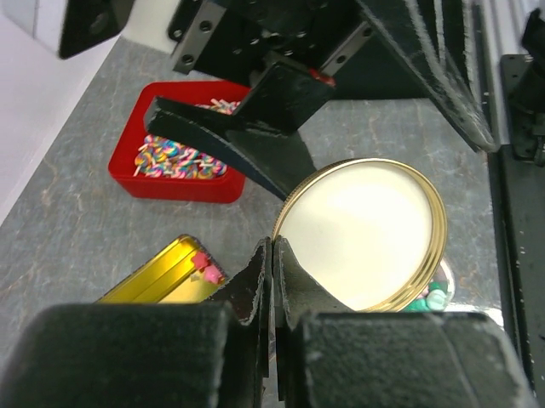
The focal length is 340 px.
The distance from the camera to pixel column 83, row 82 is 26 inches.
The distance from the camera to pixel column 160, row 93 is 22 inches.
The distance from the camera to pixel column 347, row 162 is 5 inches.
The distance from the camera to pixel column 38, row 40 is 5 inches.
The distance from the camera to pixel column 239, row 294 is 3 inches.
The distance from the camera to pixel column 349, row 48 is 7 inches.
